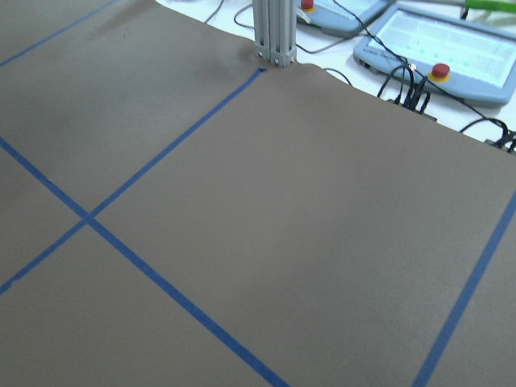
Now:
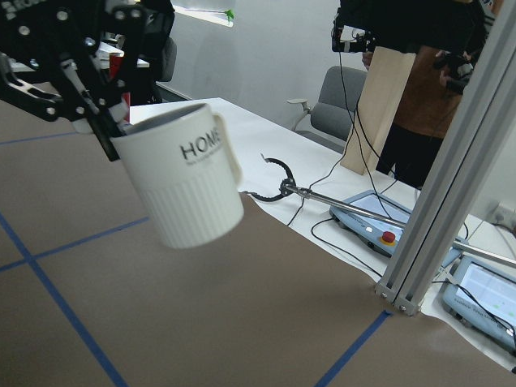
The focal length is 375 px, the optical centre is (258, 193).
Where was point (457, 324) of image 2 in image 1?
[364, 73]
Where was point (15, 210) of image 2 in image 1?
out of view
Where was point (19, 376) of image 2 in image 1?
out of view
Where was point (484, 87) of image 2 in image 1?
out of view
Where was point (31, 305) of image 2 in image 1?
out of view
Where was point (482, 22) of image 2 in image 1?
out of view
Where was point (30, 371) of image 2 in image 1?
out of view
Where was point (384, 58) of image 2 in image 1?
out of view
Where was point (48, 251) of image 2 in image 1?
out of view
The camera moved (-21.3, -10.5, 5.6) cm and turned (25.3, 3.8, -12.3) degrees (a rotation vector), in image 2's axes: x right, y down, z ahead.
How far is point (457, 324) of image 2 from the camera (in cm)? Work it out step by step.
Match in image 1: (364, 73)
Lens distortion: small
With the camera's turn undone = (364, 73) rotated by (-25.3, -3.8, 12.3) degrees = (339, 264)
Parallax in x = 339 − 457 = -118 px
Pixels from centre = 339 − 258 = 81 px
Depth = (focal length × move right − pixels from centre × move ahead) / parallax = (375 × (-21.3) − 81 × 5.6) / (-118) = (-7987.5 − 453.6) / (-118) = -8441.1 / (-118) = 71.5 cm
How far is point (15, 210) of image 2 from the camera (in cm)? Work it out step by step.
Match in image 1: out of view, so can't triangulate
Depth ≈ 63.0 cm
